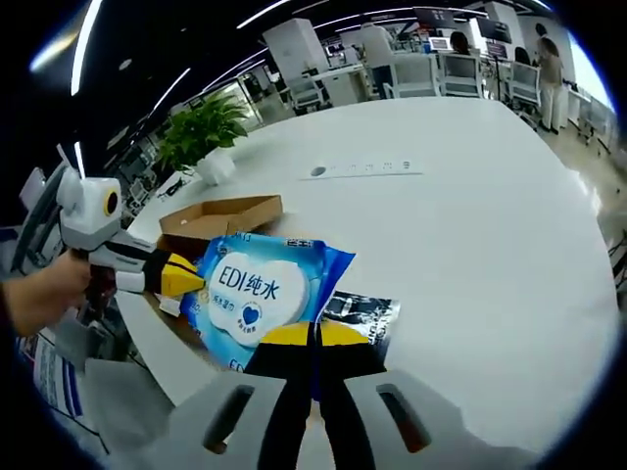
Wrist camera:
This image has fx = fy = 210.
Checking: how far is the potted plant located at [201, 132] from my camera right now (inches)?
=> ~22.6 in.
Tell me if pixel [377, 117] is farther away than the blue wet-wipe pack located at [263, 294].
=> Yep.
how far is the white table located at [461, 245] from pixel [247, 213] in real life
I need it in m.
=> ~0.330 m.
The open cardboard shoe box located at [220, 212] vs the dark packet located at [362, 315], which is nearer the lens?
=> The dark packet.
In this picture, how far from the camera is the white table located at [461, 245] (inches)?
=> ~9.4 in.
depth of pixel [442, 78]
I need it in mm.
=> ~1332 mm.
